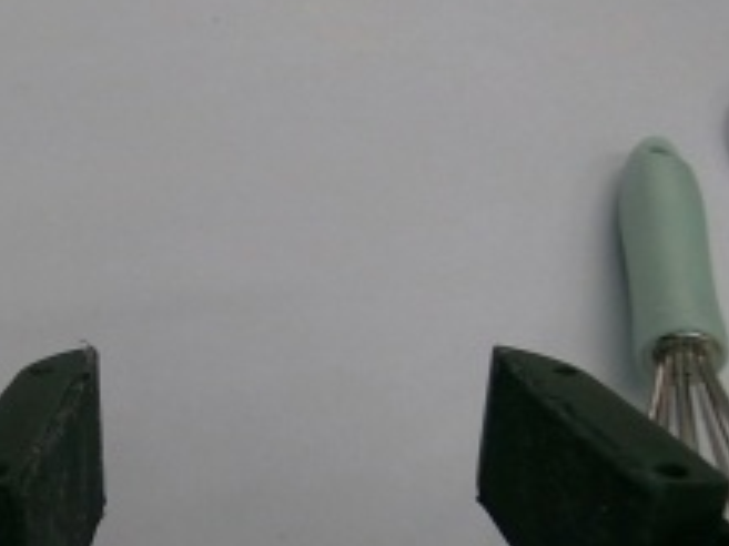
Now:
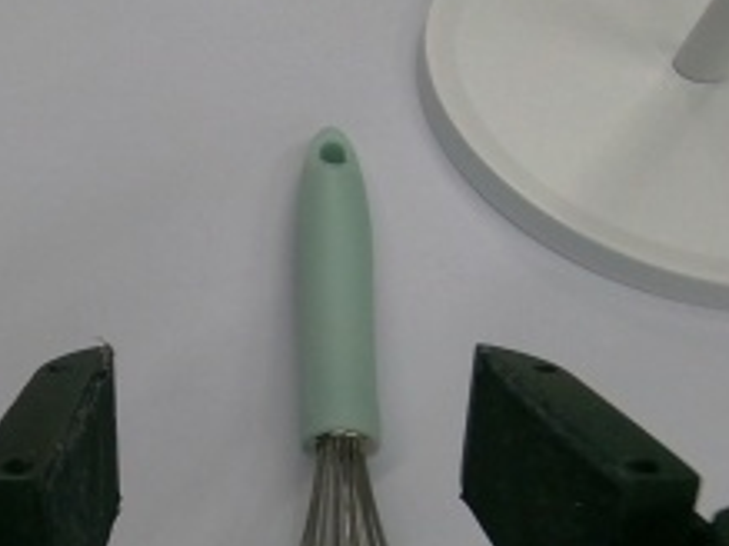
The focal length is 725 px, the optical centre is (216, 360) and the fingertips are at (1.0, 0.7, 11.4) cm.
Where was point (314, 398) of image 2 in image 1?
[647, 315]
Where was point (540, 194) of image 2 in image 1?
out of view
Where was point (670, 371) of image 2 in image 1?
out of view
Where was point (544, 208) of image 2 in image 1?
out of view
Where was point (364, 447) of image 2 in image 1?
[713, 357]
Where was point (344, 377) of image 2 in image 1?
[685, 292]
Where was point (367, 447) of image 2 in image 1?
[716, 358]
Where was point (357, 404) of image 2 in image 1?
[702, 314]
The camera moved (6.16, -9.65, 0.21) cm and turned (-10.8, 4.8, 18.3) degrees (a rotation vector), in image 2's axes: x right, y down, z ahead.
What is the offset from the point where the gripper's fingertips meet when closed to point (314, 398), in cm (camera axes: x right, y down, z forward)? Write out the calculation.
Match in image 1: (647, 315)
Lens distortion: small
With the camera's turn undone = (647, 315) rotated by (10.8, -4.8, -18.3) degrees = (530, 56)
Disparity in y = 56 - 398 = -342 px
Pixels from centre = 56 - 360 = -304 px
Depth = (focal length · move down - pixels from centre · move ahead) / disparity = (725 · (-9.65) - (-304) · 0.21) / (-342) = (-6996.25 - (-63.84)) / (-342) = -6932.41 / (-342) = 20.3 cm
Right of the camera = (x - centre x) · depth / focal length = (314 - 216) · 20.3 / 725 = 2.7 cm
Down from the camera = (y - centre y) · depth / focal length = (398 - 360) · 20.3 / 725 = 1.1 cm
Offset = (right, down, depth) - fingertips = (2.7, 1.1, 20.3) - (1.0, 0.7, 11.4) = (1.7, 0.4, 8.9) cm
Between the fingers? no
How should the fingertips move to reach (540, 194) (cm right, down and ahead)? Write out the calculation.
Match in image 1: out of view, so can't triangulate
Depth ≈ 24.3 cm
Right of the camera = (x - centre x) · depth / focal length = (540 - 216) · 24.3 / 725 = 10.9 cm
Down from the camera = (y - centre y) · depth / focal length = (194 - 360) · 24.3 / 725 = -5.6 cm
Offset = (right, down, depth) - fingertips = (10.9, -5.6, 24.3) - (1.0, 0.7, 11.4) = (9.9, -6.3, 12.9) cm
Between the fingers? no
